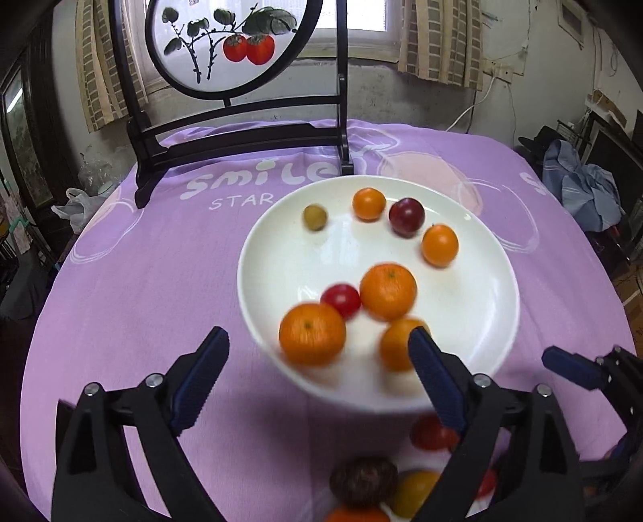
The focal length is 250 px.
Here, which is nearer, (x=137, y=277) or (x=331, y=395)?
(x=331, y=395)

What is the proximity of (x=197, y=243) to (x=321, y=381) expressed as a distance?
8.10 inches

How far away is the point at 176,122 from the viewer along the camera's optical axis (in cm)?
29.8

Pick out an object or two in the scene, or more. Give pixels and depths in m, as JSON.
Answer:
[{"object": "black-framed round screen", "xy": [237, 133], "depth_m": 0.340}, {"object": "orange", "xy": [440, 245], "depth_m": 0.204}, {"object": "white plate", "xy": [474, 329], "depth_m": 0.178}, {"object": "small yellow-green fruit", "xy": [314, 217], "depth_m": 0.247}]

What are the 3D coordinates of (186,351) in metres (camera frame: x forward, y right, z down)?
(0.182, -0.113, 0.075)

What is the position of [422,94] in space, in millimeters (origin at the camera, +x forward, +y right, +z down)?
(765, 430, -695)

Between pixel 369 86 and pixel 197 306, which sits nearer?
pixel 197 306

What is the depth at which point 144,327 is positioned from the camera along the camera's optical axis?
194 millimetres

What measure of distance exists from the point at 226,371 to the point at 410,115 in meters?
1.087

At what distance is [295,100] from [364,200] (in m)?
0.191

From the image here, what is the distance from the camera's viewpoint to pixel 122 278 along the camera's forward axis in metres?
0.229

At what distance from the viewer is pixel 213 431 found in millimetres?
142

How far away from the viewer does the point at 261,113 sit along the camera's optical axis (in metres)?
0.846

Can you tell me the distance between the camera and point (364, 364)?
0.169m

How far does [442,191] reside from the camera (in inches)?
11.87

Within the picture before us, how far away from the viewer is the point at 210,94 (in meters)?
0.283

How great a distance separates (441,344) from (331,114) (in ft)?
3.163

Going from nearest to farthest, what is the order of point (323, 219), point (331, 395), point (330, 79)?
point (331, 395) → point (323, 219) → point (330, 79)
